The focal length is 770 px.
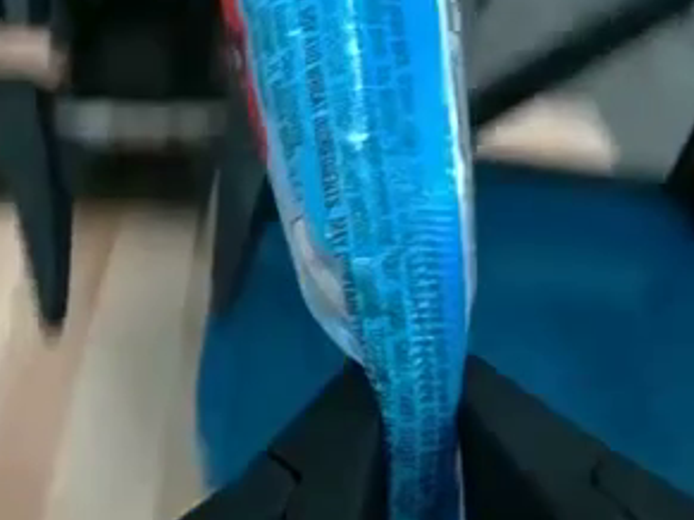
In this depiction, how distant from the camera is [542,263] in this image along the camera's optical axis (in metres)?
0.459

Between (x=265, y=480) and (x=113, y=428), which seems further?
(x=113, y=428)

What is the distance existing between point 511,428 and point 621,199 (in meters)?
0.387

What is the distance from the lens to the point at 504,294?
0.456 m

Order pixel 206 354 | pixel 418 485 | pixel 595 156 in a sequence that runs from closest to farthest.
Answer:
1. pixel 418 485
2. pixel 206 354
3. pixel 595 156

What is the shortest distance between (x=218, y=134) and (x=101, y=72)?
0.046m

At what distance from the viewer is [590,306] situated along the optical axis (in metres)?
0.459

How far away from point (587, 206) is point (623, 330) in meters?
0.076

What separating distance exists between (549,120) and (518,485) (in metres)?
0.604

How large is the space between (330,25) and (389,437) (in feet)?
0.154

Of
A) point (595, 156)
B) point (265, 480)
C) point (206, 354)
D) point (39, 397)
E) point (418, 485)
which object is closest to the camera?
point (265, 480)

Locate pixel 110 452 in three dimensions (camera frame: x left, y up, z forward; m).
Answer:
(0.103, -0.084, 0.337)

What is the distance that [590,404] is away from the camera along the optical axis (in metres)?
0.407

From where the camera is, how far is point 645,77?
8.800 feet

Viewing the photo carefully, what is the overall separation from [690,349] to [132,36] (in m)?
0.307

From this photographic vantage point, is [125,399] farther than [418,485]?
Yes

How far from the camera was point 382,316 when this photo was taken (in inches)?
3.49

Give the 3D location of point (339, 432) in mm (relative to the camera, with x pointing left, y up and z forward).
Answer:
(1, -18, 79)

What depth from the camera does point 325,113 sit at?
3.47 inches

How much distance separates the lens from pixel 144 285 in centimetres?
41.8

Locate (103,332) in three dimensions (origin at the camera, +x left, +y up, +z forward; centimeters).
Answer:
(12.2, -3.7, 38.8)

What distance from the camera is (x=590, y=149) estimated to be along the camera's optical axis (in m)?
0.614

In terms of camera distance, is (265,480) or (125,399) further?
(125,399)
